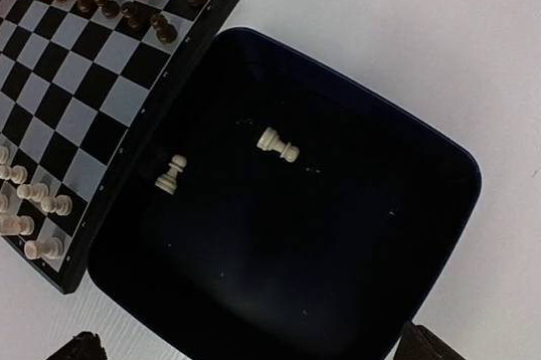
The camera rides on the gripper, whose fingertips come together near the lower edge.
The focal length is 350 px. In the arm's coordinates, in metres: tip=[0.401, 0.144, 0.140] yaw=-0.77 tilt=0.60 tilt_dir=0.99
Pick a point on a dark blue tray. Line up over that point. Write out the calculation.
Dark blue tray: pixel (283, 272)
Where the gripper would land: (276, 280)
Offset right in the picture ≈ 0.005 m
Offset up in the picture ≈ 0.006 m
Picture right, in the arm's axes = (cos(yaw), sin(yaw)) = (cos(-0.77), sin(-0.77)) = (0.718, -0.696)
Picture up, in the arm's axes = (-sin(yaw), cos(yaw)) = (0.696, 0.718)
Move = offset right × picture right + offset up × picture up = 0.005 × (0.718, -0.696) + 0.006 × (0.696, 0.718) = (0.008, 0.001) m
Goal = tip + move = (0.401, 0.144) + (0.008, 0.001) = (0.409, 0.145) m
Length of the move = √(0.008² + 0.001²) = 0.008 m
Lined up to begin with (within 0.02 m)? 0.008 < 0.02, so yes
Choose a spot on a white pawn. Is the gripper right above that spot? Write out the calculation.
White pawn: pixel (166, 183)
Where the gripper would land: (276, 280)
Offset right in the picture ≈ -0.073 m
Offset up in the picture ≈ 0.068 m
Picture right, in the arm's axes = (cos(yaw), sin(yaw)) = (cos(-0.77), sin(-0.77)) = (0.718, -0.696)
Picture up, in the arm's axes = (-sin(yaw), cos(yaw)) = (0.696, 0.718)
Move = offset right × picture right + offset up × picture up = -0.073 × (0.718, -0.696) + 0.068 × (0.696, 0.718) = (-0.005, 0.100) m
Goal = tip + move = (0.401, 0.144) + (-0.005, 0.100) = (0.396, 0.244) m
Length of the move = √((-0.005)² + 0.100²) = 0.100 m
Lined up (within 0.02 m)? 0.100 ≥ 0.02, so no
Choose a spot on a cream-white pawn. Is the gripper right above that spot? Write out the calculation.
Cream-white pawn: pixel (50, 248)
Where the gripper would land: (276, 280)
Offset right in the picture ≈ -0.168 m
Offset up in the picture ≈ 0.020 m
Picture right, in the arm's axes = (cos(yaw), sin(yaw)) = (cos(-0.77), sin(-0.77)) = (0.718, -0.696)
Picture up, in the arm's axes = (-sin(yaw), cos(yaw)) = (0.696, 0.718)
Move = offset right × picture right + offset up × picture up = -0.168 × (0.718, -0.696) + 0.020 × (0.696, 0.718) = (-0.107, 0.131) m
Goal = tip + move = (0.401, 0.144) + (-0.107, 0.131) = (0.294, 0.275) m
Length of the move = √((-0.107)² + 0.131²) = 0.169 m
Lined up (within 0.02 m)? 0.169 ≥ 0.02, so no
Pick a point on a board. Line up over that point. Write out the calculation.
Board: pixel (68, 87)
Where the gripper would land: (276, 280)
Offset right in the picture ≈ -0.167 m
Offset up in the picture ≈ 0.150 m
Picture right, in the arm's axes = (cos(yaw), sin(yaw)) = (cos(-0.77), sin(-0.77)) = (0.718, -0.696)
Picture up, in the arm's axes = (-sin(yaw), cos(yaw)) = (0.696, 0.718)
Move = offset right × picture right + offset up × picture up = -0.167 × (0.718, -0.696) + 0.150 × (0.696, 0.718) = (-0.016, 0.224) m
Goal = tip + move = (0.401, 0.144) + (-0.016, 0.224) = (0.385, 0.368) m
Length of the move = √((-0.016)² + 0.224²) = 0.225 m
Lined up to begin with (within 0.02 m)? 0.225 ≥ 0.02, so no
